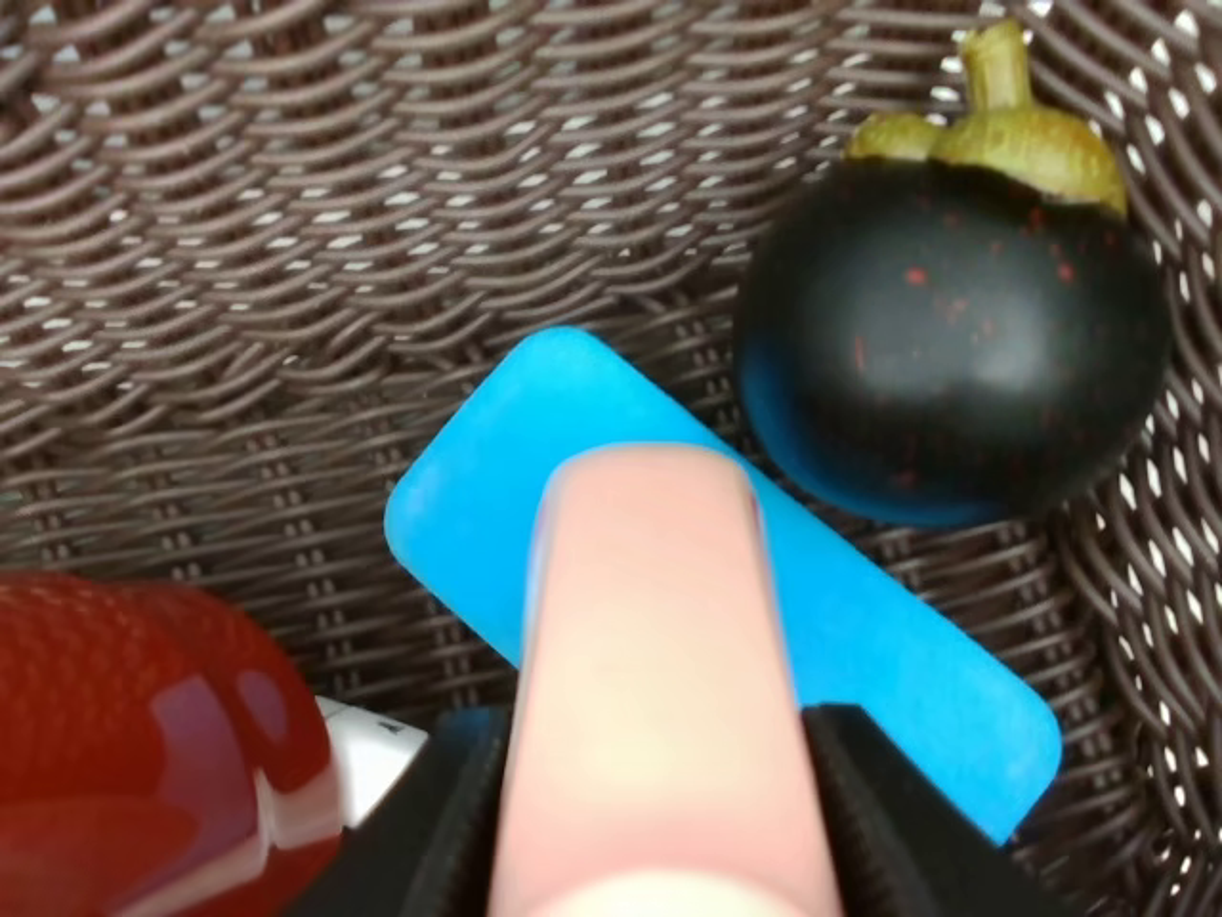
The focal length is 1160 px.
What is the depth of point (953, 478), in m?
0.16
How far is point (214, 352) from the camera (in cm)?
21.3
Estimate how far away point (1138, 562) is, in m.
0.20
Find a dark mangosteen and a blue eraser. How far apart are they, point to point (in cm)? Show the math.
Dark mangosteen: pixel (955, 344), depth ≈ 15.4 cm
Blue eraser: pixel (478, 516), depth ≈ 19.6 cm
Gap across the image ≈ 7.2 cm
Depth gap = 19.6 - 15.4 = 4.2 cm
Distance = √(gap across the image² + depth gap²) = √(7.2² + 4.2²) = 8.3 cm
